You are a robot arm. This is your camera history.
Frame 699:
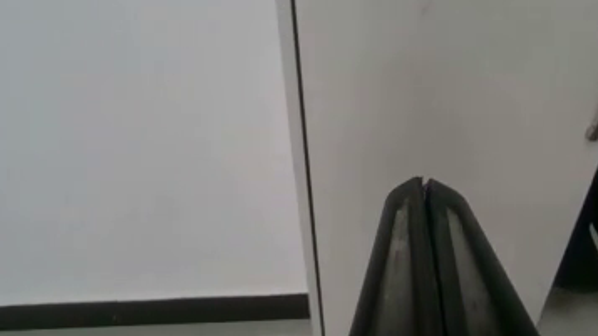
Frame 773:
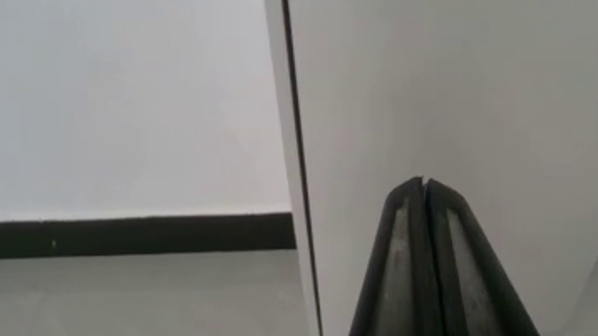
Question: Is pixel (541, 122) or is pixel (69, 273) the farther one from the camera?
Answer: pixel (69, 273)

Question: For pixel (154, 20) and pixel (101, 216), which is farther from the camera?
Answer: pixel (101, 216)

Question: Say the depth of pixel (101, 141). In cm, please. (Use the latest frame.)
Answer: 79.8 centimeters

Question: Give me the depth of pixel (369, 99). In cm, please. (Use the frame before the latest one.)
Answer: 42.8 centimeters

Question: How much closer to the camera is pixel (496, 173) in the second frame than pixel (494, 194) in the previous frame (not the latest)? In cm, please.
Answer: 9.1 centimeters

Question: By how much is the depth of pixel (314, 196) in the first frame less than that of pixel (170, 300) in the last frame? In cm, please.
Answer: 36.0 centimeters

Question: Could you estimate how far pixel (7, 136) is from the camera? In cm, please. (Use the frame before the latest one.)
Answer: 87.7 centimeters

